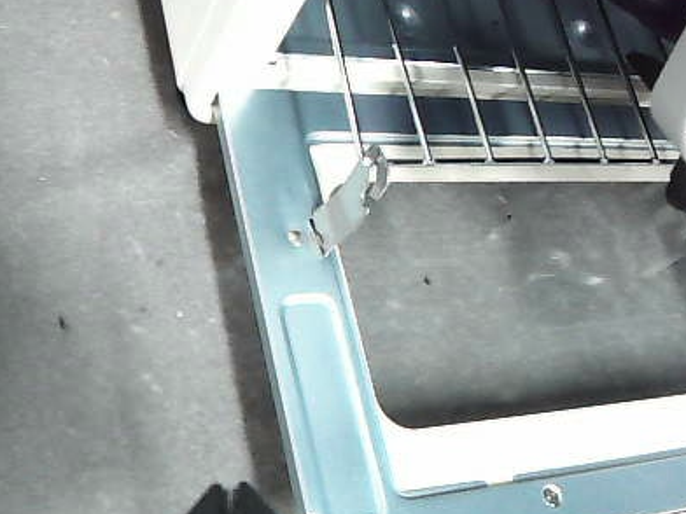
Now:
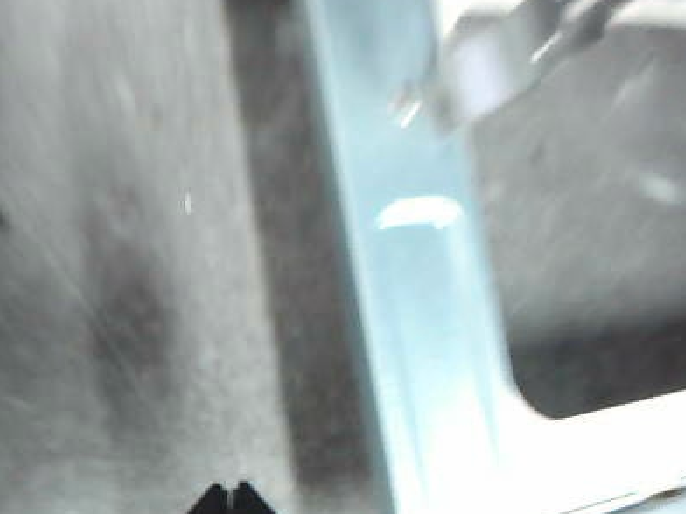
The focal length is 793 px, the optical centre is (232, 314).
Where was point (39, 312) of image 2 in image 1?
[86, 378]
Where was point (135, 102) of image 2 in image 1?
[145, 255]
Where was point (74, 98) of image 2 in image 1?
[108, 254]
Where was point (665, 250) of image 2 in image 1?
[536, 342]
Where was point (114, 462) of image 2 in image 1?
[133, 472]
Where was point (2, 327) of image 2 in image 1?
[64, 387]
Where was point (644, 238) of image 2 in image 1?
[517, 334]
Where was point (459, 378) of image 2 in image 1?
[340, 398]
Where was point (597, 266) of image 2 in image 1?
[480, 353]
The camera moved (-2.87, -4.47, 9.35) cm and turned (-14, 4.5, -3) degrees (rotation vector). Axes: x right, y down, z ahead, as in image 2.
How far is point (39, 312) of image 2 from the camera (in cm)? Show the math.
Match in image 1: (86, 378)
Lens distortion: small
Corrected for the turn = (86, 378) rotated by (14, -4.5, 3) degrees = (20, 173)
Disparity in y = 173 - 312 = -139 px
Pixels from centre = 173 - 314 = -141 px
Depth = (focal length × move down - pixels from centre × move ahead) / disparity = (793 × (-4.47) - (-141) × 9.35) / (-139) = (-3544.71 - (-1318.35)) / (-139) = -2226.36 / (-139) = 16.0 cm
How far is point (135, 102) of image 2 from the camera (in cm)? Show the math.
Match in image 1: (145, 255)
Lens distortion: small
Corrected for the turn = (145, 255) rotated by (14, -4.5, 3) degrees = (84, 44)
Disparity in y = 44 - 102 = -58 px
Pixels from centre = 44 - 314 = -270 px
Depth = (focal length × move down - pixels from centre × move ahead) / disparity = (793 × (-4.47) - (-270) × 9.35) / (-58) = (-3544.71 - (-2524.5)) / (-58) = -1020.21 / (-58) = 17.6 cm
